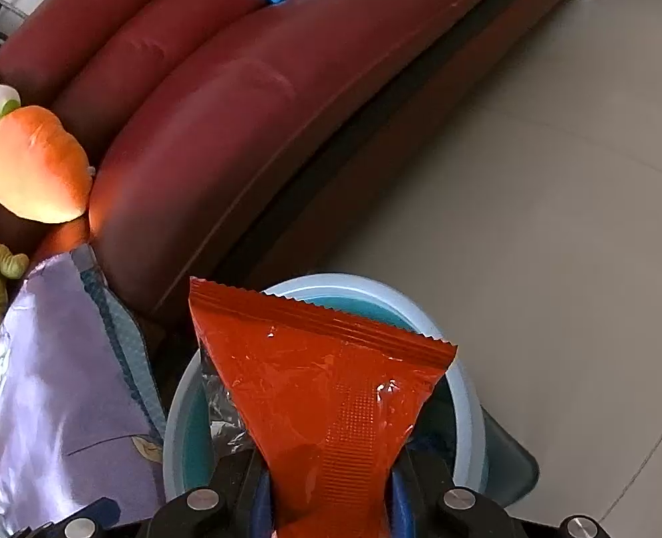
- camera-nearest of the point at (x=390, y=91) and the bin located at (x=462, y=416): the bin located at (x=462, y=416)
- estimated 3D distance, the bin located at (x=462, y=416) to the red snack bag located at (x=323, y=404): 12.4 centimetres
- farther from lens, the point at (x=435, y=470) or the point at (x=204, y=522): the point at (x=435, y=470)
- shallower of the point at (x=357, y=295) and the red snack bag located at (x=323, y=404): the red snack bag located at (x=323, y=404)
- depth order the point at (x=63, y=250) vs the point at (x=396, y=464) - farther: the point at (x=63, y=250)
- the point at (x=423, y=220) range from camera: 82.7 centimetres
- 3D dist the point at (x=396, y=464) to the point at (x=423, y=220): 77.0 centimetres
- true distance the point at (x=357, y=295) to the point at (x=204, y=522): 20.9 centimetres
